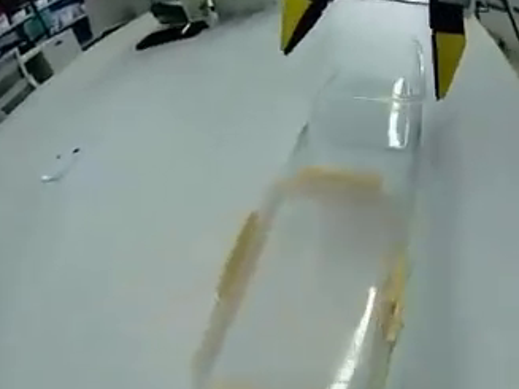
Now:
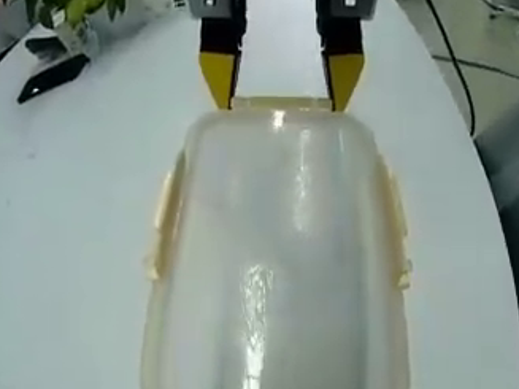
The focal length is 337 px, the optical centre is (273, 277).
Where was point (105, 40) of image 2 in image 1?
[224, 15]
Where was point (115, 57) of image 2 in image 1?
[230, 29]
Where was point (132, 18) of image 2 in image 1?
[251, 0]
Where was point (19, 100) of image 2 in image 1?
[137, 48]
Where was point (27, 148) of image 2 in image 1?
[141, 74]
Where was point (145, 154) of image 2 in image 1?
[252, 77]
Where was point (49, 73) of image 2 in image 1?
[169, 32]
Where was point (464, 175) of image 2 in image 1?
out of view
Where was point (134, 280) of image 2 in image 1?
[222, 145]
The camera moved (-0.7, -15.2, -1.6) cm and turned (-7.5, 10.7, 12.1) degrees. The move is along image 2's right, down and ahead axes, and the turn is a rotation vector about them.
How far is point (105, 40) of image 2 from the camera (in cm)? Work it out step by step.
Match in image 1: (224, 15)
Lens distortion: too large to triangulate
Depth: about 50.9 cm
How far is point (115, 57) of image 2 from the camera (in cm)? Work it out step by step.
Match in image 1: (230, 29)
Lens distortion: too large to triangulate
Depth: about 46.8 cm
